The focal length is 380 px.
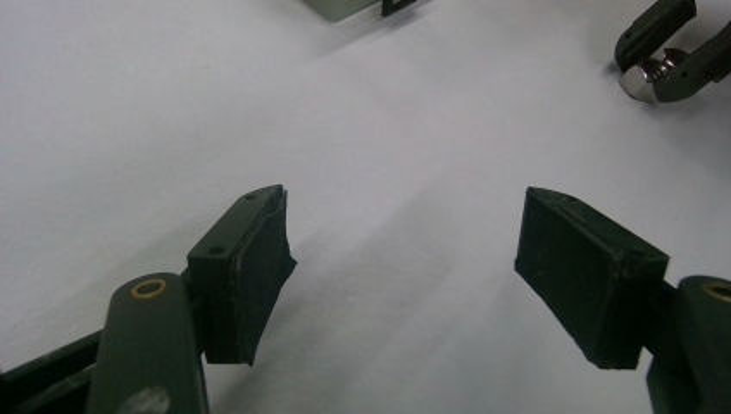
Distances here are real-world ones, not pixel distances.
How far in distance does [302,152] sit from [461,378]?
0.310 ft

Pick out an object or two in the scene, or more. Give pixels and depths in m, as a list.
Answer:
- nut [637,81]: 0.192 m

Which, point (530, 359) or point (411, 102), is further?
point (411, 102)

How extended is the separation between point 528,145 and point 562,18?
10.9 centimetres

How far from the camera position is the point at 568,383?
12.0 cm

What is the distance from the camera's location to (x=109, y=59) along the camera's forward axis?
14.4cm

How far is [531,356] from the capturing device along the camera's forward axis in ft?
0.401

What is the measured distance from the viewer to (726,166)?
0.184 meters

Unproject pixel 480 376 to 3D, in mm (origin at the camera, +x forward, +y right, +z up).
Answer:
(116, 36, -53)

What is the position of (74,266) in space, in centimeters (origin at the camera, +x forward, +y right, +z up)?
(10.9, -8.5, -1.7)

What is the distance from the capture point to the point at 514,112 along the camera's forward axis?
0.569ft

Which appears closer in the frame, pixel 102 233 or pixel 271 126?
pixel 102 233

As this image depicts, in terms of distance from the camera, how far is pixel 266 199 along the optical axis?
88 millimetres

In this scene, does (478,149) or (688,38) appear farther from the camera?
(688,38)

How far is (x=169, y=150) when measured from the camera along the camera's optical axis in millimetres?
131

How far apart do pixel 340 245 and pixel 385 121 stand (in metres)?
0.059

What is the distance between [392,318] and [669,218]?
0.135 m

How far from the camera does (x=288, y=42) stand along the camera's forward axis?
167 mm
